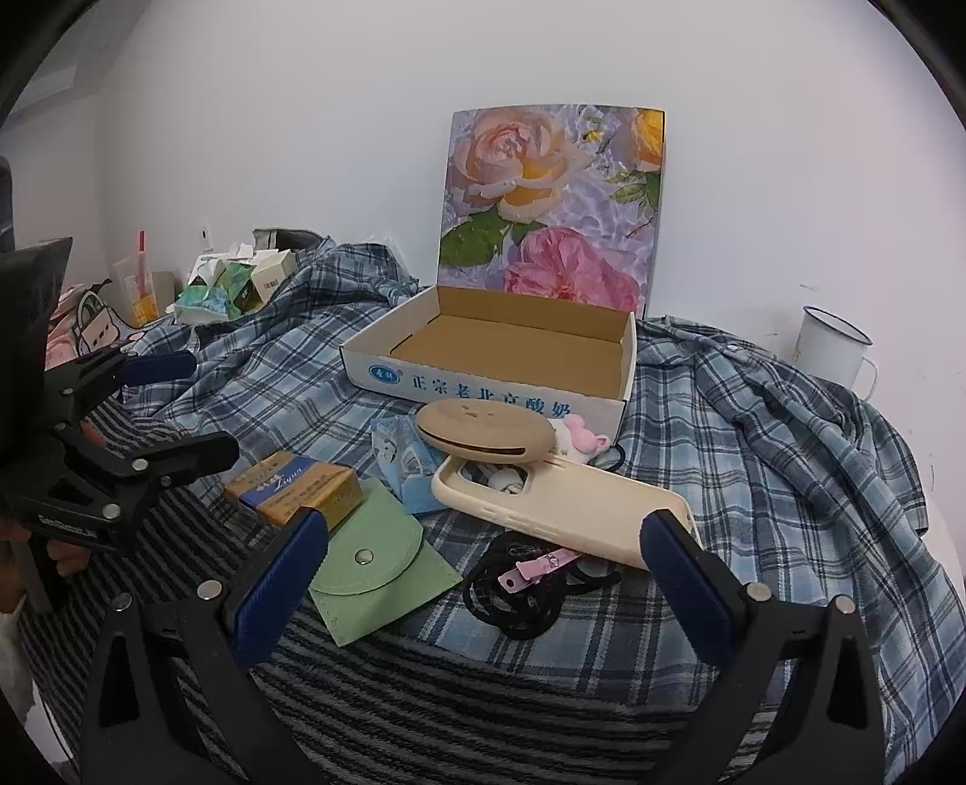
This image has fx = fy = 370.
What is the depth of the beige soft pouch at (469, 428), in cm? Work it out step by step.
True span ≈ 7.7 cm
Endpoints: (416, 424), (555, 437)
Span in pixels = sqrt((555 - 416)^2 + (437 - 424)^2) = 140 px
Distance = focal length * true span / span in pixels = 370 * 7.7 / 140 = 20.4 cm
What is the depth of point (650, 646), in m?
0.134
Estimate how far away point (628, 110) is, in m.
0.320
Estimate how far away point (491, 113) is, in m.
0.398
